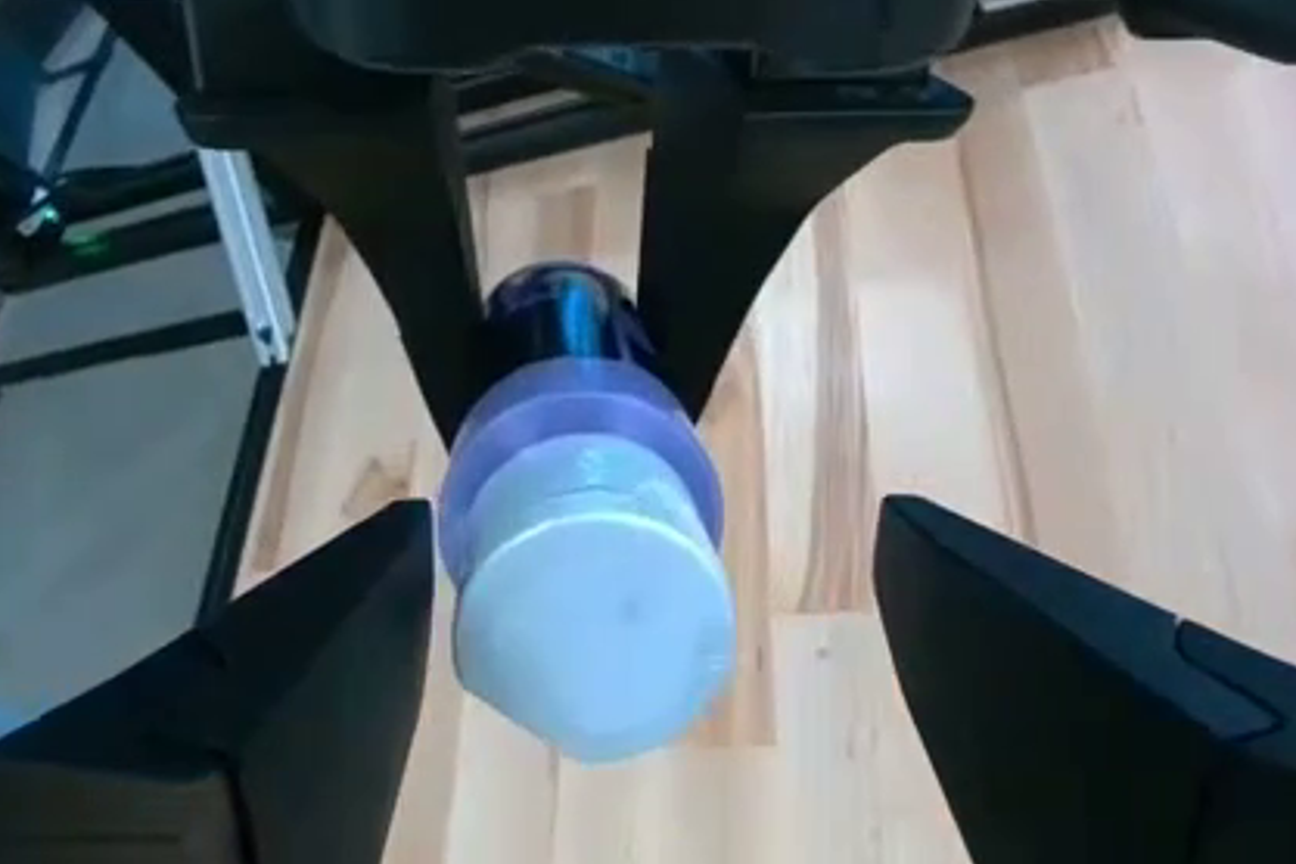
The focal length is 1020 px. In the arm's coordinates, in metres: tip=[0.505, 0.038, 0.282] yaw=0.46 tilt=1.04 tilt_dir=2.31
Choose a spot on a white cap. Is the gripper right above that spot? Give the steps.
White cap: at (588, 641)
Where the gripper would land: (680, 546)
Offset right in the picture ≈ -0.006 m
Offset up in the picture ≈ -0.013 m
Picture right, in the arm's axes = (cos(yaw), sin(yaw)) = (cos(0.46), sin(0.46)) = (0.896, 0.444)
Picture up, in the arm's axes = (-sin(yaw), cos(yaw)) = (-0.444, 0.896)
Move = offset right × picture right + offset up × picture up = -0.006 × (0.896, 0.444) + (-0.013) × (-0.444, 0.896) = (0.000, -0.014) m
Goal = tip + move = (0.505, 0.038) + (0.000, -0.014) = (0.505, 0.024) m
Distance to move = √(0.000² + (-0.014)²) = 0.014 m
Lined up (within 0.02 m)? 0.014 < 0.02, so yes
